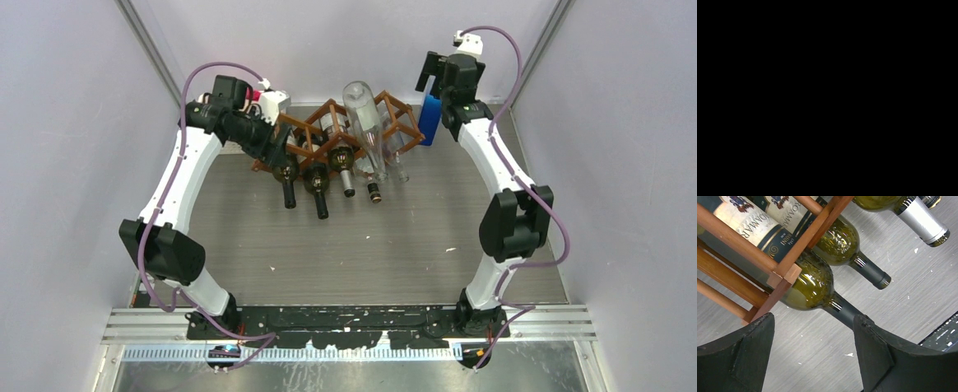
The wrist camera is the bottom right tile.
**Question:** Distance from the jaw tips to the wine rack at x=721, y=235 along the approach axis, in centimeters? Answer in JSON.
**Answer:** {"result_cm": 3.4}

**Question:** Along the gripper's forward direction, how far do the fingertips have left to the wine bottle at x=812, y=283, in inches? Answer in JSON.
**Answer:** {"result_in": 2.1}

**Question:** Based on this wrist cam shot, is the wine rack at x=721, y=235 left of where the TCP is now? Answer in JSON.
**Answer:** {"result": true}

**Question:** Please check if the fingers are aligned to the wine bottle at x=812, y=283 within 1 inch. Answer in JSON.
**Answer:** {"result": true}

